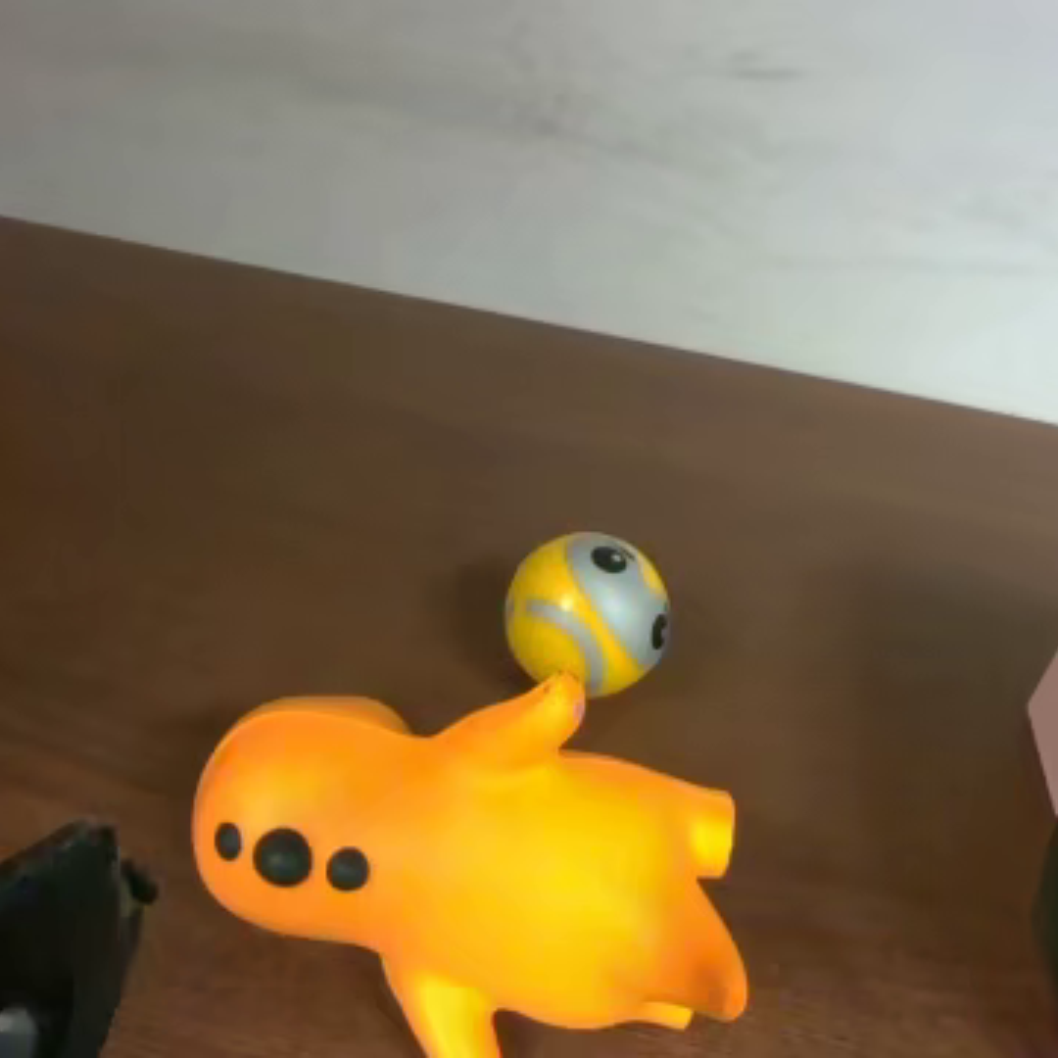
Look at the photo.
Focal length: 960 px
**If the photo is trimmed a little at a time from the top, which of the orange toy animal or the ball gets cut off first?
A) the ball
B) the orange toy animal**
A

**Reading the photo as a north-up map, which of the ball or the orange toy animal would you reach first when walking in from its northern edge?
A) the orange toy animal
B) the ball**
B

